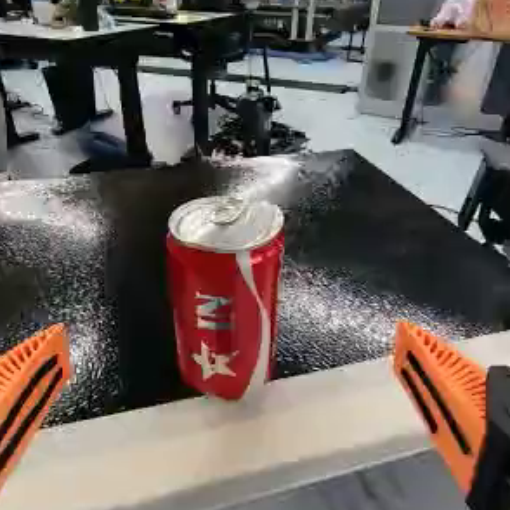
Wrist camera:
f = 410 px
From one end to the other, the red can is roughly 107 millimetres.
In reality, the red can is 52 millimetres wide.
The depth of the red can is 181 millimetres.
